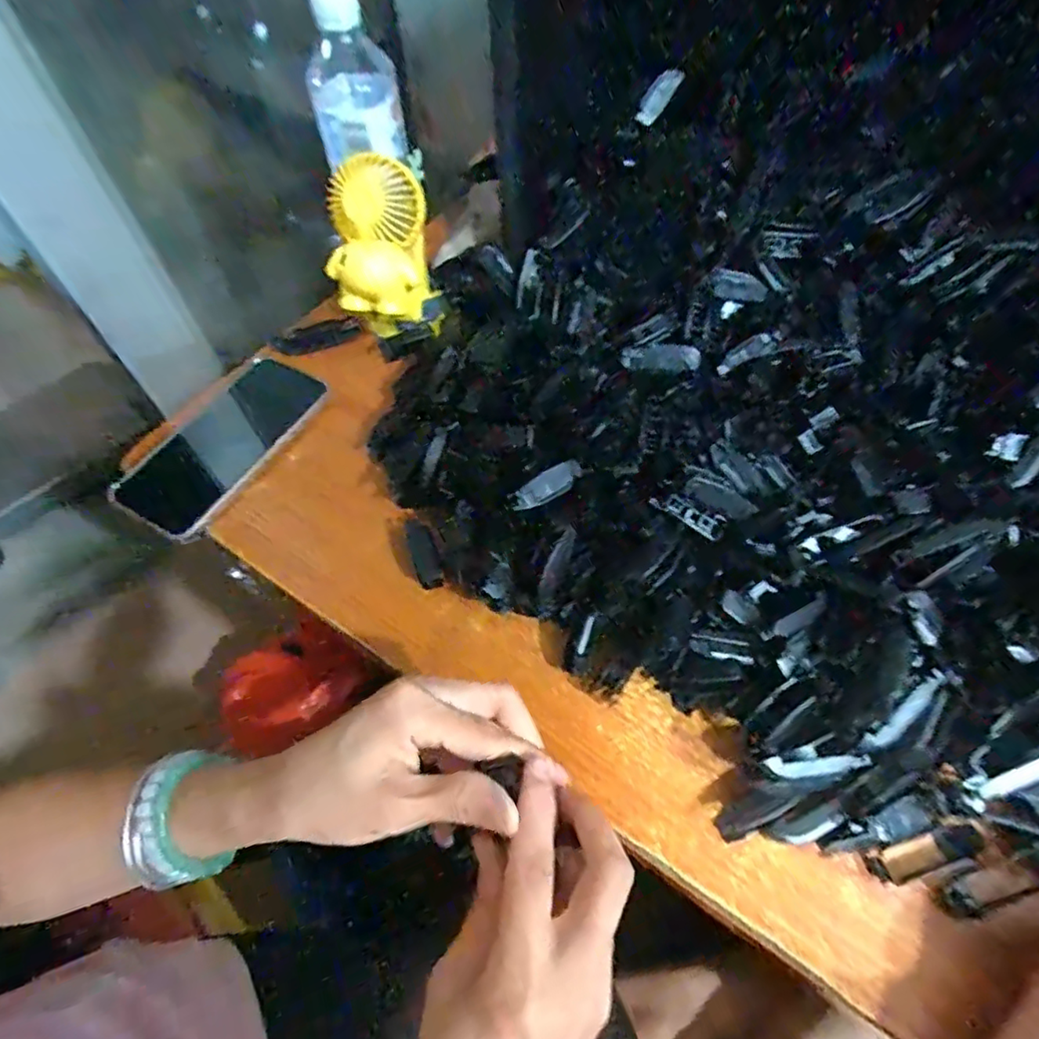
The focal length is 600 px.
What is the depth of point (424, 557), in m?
0.41
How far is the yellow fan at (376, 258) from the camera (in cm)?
46.6
